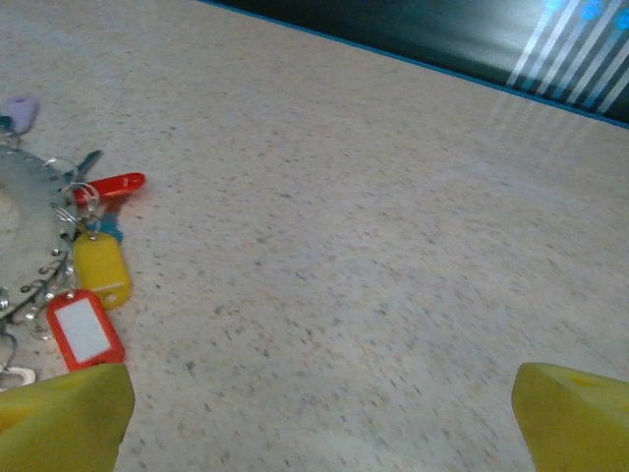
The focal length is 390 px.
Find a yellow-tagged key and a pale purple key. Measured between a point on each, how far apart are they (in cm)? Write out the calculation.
Yellow-tagged key: at (99, 263), depth ≈ 19.8 cm
Pale purple key: at (23, 108), depth ≈ 28.0 cm
Gap across the image ≈ 15.0 cm
Depth gap = 28.0 − 19.8 = 8.2 cm
Distance = √(gap across the image² + depth gap²) = √(15.0² + 8.2²) = 17.1 cm
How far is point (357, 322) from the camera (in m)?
0.204
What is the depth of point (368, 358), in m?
0.191
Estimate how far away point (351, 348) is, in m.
0.193
